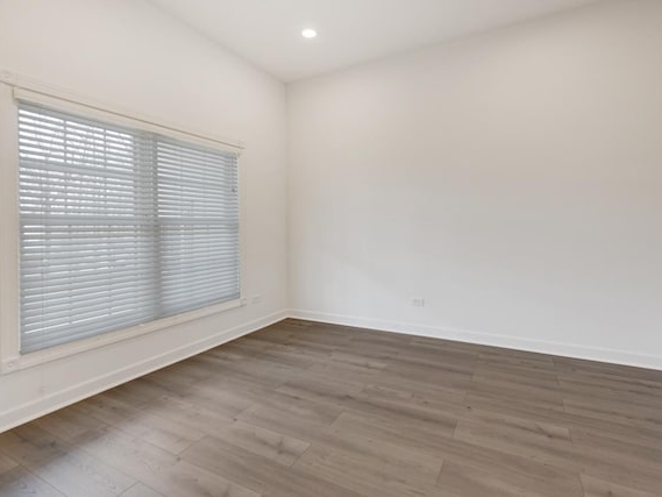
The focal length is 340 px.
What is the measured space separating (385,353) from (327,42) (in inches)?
132

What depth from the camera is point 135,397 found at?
2.56 m

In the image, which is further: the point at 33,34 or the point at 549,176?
the point at 549,176

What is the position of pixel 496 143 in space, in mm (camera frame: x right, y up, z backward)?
(1698, 1075, -3406)

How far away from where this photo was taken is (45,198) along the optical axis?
7.65ft

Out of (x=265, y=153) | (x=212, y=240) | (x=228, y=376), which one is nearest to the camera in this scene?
(x=228, y=376)

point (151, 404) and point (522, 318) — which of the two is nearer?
point (151, 404)

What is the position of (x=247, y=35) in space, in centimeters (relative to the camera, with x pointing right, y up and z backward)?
(-86, 221, -351)

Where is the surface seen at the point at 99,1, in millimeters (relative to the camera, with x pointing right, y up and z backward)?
(-1768, 1889, -2625)

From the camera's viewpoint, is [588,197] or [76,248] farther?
[588,197]

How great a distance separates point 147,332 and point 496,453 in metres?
2.80

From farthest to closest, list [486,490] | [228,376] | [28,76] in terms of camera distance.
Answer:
[228,376]
[28,76]
[486,490]

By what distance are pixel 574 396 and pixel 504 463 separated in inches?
43.9

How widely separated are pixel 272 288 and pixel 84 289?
224 cm

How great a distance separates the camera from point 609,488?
1566mm

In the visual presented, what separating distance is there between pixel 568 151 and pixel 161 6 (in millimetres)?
3937

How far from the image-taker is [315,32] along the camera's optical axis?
11.3ft

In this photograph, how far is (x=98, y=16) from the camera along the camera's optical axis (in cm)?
262

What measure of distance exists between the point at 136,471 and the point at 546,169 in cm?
390

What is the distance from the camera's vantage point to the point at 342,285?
14.3ft

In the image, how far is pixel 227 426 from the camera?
2160 millimetres

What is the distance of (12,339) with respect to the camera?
2.20 meters

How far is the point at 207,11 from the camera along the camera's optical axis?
3.11 m
